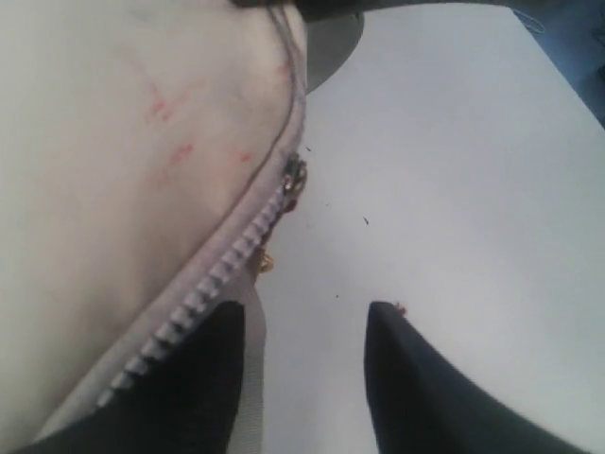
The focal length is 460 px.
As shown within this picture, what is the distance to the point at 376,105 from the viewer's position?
1.061 ft

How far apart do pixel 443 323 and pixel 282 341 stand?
4.02 inches

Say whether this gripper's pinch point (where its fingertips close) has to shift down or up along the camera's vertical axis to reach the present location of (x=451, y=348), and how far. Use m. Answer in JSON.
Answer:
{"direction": "down", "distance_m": 0.049}

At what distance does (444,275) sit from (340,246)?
2.84 inches

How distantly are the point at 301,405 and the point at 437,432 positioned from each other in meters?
0.16

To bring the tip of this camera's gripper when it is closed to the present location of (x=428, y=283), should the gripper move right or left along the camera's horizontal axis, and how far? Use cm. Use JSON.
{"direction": "right", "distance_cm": 7.4}

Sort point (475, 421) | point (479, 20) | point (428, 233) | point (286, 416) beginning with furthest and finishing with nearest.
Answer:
point (479, 20) > point (428, 233) > point (286, 416) > point (475, 421)

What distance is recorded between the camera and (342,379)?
23.1cm

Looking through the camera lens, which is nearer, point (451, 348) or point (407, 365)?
point (407, 365)

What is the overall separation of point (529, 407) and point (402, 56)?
0.822 feet

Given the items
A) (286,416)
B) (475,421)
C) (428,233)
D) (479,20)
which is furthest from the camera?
(479,20)

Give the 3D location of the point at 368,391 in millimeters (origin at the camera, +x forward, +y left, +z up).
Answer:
(113, -16, -44)

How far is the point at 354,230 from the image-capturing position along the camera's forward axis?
271 mm

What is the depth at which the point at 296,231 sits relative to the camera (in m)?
0.26

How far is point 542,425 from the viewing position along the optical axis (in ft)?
0.88

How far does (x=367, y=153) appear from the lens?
30.1 cm

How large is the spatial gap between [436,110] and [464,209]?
81mm

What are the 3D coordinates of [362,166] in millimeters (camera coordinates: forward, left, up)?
(295, -39, 25)

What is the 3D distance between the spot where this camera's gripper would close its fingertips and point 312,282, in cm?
12.7

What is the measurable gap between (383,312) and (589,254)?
314mm

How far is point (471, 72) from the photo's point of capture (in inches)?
15.05

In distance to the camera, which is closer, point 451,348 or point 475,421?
point 475,421

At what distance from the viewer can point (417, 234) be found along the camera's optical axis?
291 mm

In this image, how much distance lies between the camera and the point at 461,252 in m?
0.30

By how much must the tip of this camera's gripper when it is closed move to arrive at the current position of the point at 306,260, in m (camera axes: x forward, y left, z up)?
(0.130, -0.001, 0.003)

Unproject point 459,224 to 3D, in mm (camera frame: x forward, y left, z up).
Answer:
(309, -105, -12)

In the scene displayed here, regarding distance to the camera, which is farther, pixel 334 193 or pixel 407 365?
pixel 334 193
